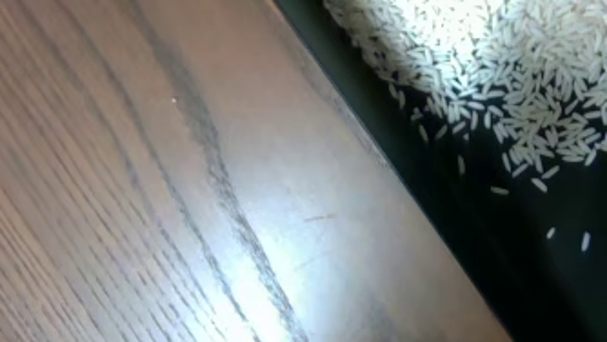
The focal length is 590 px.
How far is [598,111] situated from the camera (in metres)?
0.194

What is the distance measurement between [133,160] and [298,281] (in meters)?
0.081

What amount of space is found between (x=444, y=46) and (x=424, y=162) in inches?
1.62

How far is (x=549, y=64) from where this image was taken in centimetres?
19.7

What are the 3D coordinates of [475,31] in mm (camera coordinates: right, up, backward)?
(60, 48, -202)

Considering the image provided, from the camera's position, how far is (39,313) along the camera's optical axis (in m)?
0.268

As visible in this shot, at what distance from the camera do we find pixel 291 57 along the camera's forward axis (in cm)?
22.4

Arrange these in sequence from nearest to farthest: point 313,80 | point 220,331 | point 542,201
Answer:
point 542,201 → point 313,80 → point 220,331

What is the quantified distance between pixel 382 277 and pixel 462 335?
0.126 ft

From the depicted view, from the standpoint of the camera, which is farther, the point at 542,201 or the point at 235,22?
the point at 235,22

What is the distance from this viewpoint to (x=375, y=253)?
224mm

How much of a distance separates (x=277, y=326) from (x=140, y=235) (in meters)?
0.067

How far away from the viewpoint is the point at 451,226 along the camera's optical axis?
0.208 meters

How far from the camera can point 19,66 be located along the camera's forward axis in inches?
10.04

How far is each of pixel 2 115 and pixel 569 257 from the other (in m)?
0.231

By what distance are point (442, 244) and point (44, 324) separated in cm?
17.6

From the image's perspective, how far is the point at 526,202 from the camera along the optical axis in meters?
0.204

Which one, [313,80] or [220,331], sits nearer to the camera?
[313,80]

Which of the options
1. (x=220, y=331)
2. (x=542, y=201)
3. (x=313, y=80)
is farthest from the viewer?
(x=220, y=331)

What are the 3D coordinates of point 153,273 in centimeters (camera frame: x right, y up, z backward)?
(-6.1, -4.3, -25.0)

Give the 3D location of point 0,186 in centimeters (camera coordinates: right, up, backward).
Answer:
(-12.5, -0.7, -26.5)

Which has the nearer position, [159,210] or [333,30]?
[333,30]

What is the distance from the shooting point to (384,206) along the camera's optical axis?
0.724 ft
